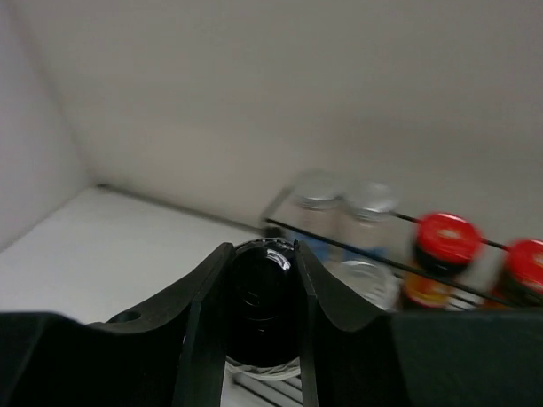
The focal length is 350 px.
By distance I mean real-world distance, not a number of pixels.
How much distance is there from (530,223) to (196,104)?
0.58 metres

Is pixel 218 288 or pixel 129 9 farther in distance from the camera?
pixel 129 9

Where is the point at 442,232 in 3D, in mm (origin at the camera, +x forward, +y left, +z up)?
(355, -175, -30)

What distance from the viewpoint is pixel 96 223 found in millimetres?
783

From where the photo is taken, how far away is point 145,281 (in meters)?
0.66

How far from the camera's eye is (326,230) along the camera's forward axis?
412 mm

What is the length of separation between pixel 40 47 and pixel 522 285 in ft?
2.82

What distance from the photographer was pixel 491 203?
0.53m

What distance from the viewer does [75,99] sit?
0.73 metres

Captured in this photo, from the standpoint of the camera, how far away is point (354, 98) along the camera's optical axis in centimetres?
50.9

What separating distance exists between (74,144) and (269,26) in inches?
24.43

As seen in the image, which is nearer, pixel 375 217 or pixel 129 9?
pixel 375 217

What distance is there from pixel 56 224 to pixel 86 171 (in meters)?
0.17

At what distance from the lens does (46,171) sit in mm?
819

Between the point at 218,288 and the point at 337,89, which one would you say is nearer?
the point at 218,288

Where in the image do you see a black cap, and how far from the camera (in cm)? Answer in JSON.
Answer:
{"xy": [262, 300], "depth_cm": 12.6}

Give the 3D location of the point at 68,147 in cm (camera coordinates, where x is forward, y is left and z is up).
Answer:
(85.6, 49.5, 13.6)

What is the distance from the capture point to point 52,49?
670 millimetres
